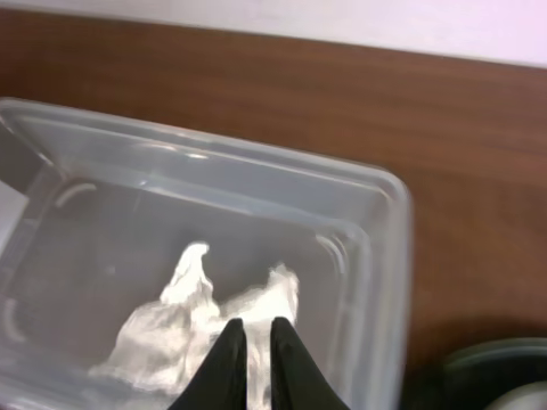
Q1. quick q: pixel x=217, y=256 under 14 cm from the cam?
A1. No.

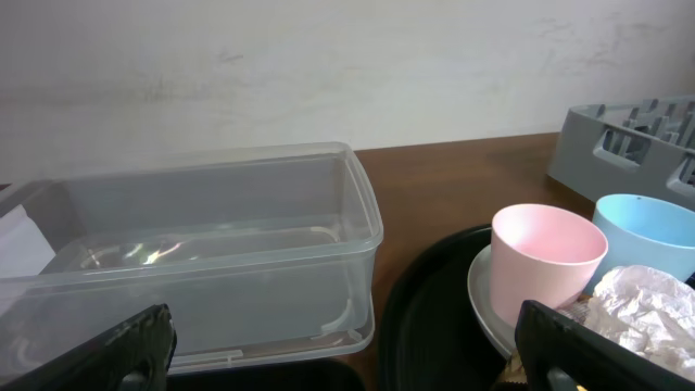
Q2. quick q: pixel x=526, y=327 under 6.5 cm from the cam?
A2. No.

